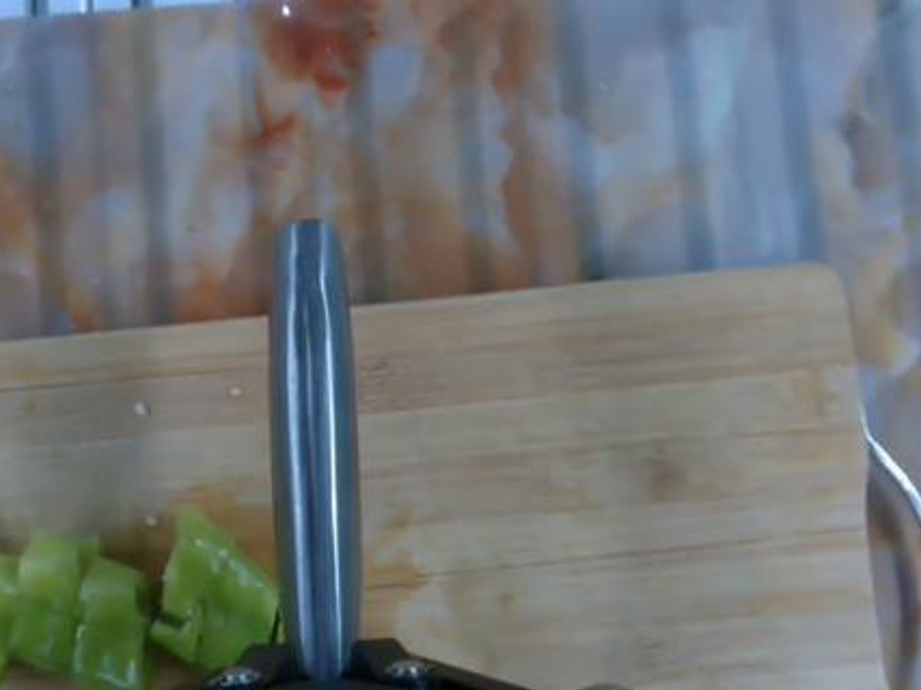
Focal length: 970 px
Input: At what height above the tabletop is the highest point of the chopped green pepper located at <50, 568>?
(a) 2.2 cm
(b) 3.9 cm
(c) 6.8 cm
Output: (b)
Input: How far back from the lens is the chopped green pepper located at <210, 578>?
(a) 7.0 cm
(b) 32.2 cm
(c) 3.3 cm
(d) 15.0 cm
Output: (b)
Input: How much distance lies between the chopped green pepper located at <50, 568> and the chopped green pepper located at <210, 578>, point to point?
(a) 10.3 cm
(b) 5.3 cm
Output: (b)
